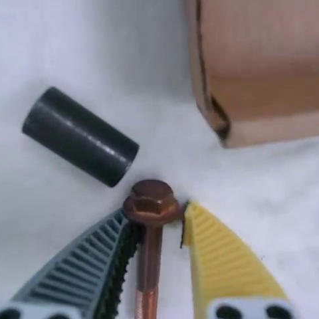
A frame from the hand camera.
distance from the surface at column 21, row 11 to the coppery metal bolt at column 150, row 205: 3.2 inches
the surface at column 85, row 20 to the surface at column 99, row 187 dist: 2.5 inches
sensor-to-coppery metal bolt at column 150, row 205 distance: 4.2 inches
which farther the surface at column 179, row 295 or the surface at column 21, row 11: the surface at column 179, row 295
the surface at column 27, row 177 depth: 5.0 inches
